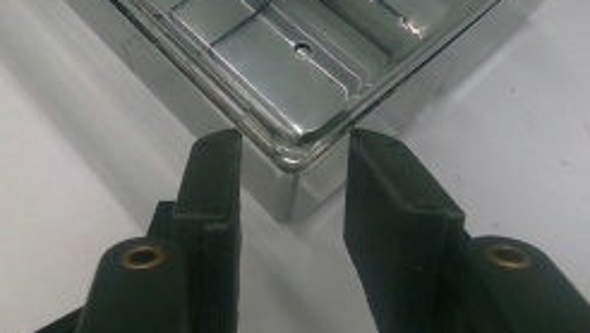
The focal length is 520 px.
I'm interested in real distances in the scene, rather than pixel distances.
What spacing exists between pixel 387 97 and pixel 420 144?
6.2cm

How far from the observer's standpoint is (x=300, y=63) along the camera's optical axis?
0.16 meters

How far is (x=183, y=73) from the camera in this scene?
0.09 metres

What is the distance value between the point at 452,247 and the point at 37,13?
0.15 m

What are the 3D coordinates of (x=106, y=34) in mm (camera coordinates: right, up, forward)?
(-51, 36, 136)

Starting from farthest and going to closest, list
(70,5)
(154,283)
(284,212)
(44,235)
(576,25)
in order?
(576,25)
(70,5)
(44,235)
(284,212)
(154,283)

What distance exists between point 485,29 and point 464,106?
0.100 feet

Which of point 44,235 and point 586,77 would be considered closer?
point 44,235

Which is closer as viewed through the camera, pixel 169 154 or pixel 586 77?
pixel 169 154

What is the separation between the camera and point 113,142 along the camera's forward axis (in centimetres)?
14.6

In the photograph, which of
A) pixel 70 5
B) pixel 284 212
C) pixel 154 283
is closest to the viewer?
pixel 154 283

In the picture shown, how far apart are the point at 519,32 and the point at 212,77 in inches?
5.12

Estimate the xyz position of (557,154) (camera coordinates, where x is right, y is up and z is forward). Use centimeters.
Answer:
(7.5, 0.4, 15.8)

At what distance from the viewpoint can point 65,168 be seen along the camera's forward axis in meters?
0.14

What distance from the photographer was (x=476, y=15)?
0.12 m

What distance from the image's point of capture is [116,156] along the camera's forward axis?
0.473 feet

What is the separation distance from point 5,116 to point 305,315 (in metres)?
0.10

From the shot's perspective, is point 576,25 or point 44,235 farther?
point 576,25

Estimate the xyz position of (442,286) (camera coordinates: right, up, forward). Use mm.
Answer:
(20, -16, 75)

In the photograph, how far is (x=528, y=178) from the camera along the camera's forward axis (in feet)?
0.51

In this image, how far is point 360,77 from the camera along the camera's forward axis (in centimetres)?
16.0

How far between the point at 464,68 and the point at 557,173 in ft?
0.13

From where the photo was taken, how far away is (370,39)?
0.537ft
